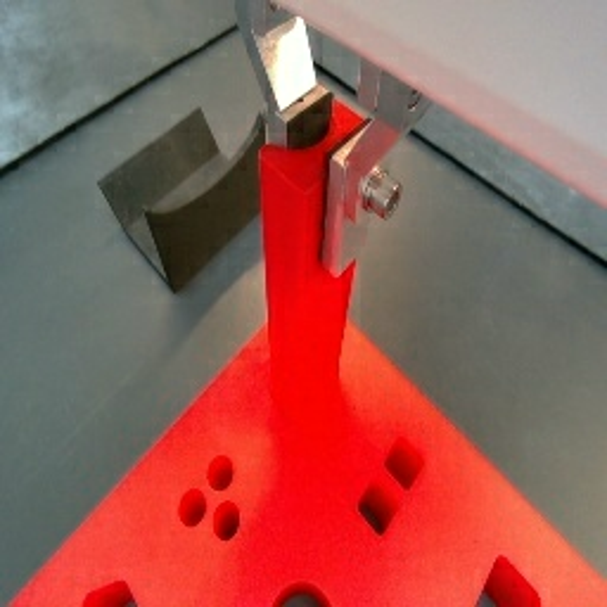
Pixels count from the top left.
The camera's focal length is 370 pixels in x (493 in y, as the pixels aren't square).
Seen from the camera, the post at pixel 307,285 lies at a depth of 14.8 cm.
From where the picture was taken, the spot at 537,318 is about 31.1 cm away.
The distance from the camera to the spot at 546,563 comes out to 19.0 cm.
